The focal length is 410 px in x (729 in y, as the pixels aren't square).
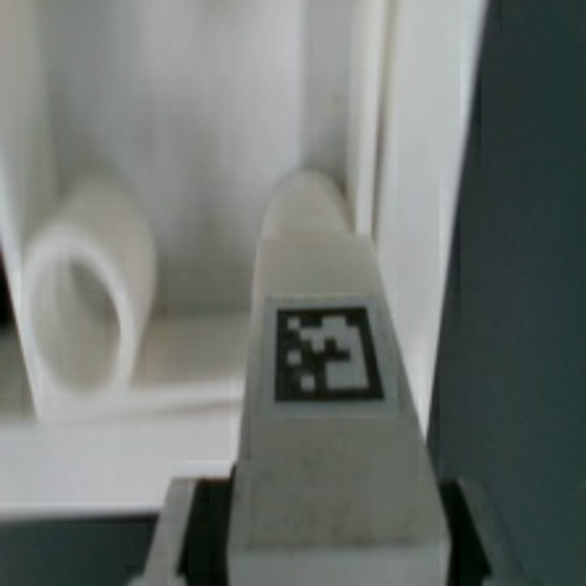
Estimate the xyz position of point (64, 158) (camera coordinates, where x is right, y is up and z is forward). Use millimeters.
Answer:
(-77, 24, 137)

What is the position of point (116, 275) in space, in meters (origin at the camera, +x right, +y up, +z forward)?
(-0.054, 0.002, 0.123)

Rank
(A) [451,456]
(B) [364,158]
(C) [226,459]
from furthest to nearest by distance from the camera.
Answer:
1. (A) [451,456]
2. (C) [226,459]
3. (B) [364,158]

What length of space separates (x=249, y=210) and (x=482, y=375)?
99 mm

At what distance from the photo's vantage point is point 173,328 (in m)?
0.146

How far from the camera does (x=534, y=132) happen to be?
14.1 centimetres

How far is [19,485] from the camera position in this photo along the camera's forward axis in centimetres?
13.7

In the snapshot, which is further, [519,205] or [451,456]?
[451,456]

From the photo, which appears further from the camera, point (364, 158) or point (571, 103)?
point (571, 103)

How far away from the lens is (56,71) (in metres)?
0.130

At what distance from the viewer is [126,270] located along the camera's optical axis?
127mm

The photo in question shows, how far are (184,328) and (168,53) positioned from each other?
0.052m

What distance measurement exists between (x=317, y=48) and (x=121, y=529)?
138 mm

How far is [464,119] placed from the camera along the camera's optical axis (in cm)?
11.1

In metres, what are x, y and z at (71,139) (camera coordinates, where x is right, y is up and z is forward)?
(-0.074, 0.027, 0.136)

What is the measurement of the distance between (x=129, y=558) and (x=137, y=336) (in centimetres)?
8.2

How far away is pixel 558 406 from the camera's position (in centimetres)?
17.0

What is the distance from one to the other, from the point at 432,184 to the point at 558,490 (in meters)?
0.121

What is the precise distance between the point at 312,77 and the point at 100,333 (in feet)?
0.281

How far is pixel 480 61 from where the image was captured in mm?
134

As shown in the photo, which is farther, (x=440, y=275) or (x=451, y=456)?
(x=451, y=456)

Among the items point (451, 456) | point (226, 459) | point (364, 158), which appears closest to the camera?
point (364, 158)

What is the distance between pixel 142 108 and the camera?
0.134 m
